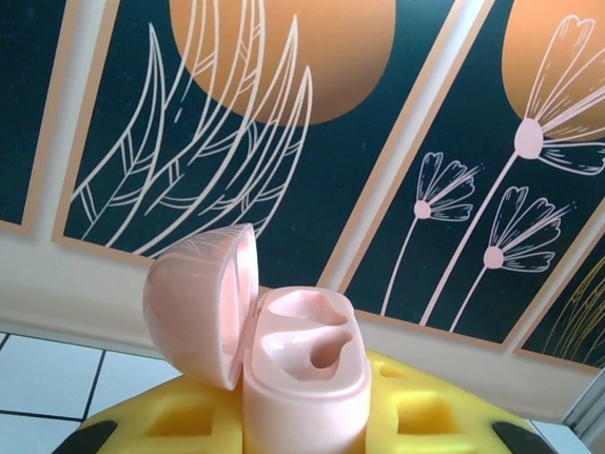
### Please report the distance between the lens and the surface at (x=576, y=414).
0.797 metres

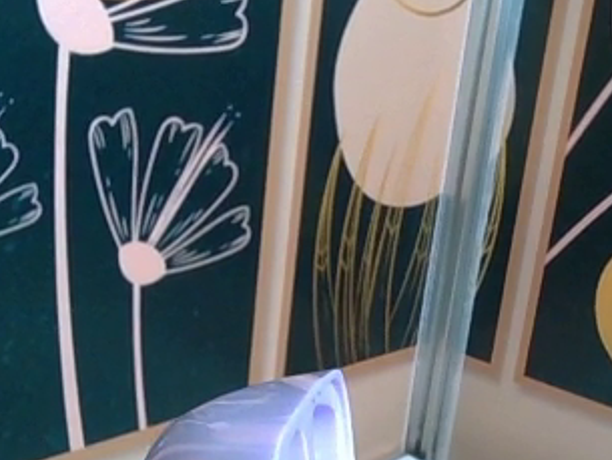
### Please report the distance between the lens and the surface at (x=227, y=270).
0.661 metres

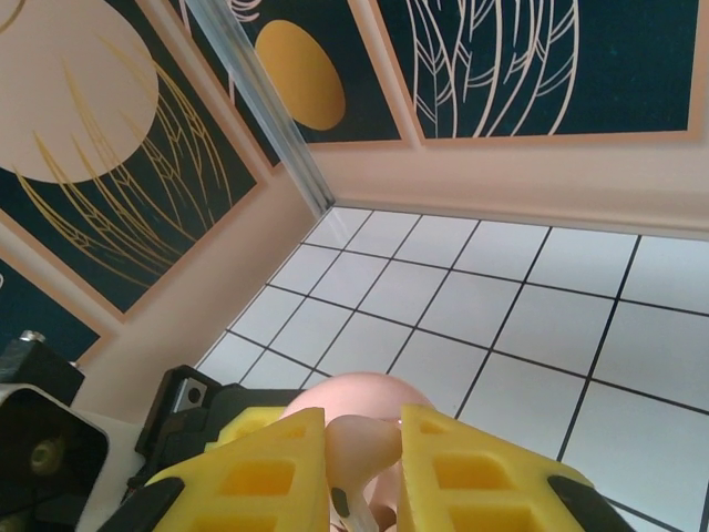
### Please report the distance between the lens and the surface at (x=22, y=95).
0.521 metres

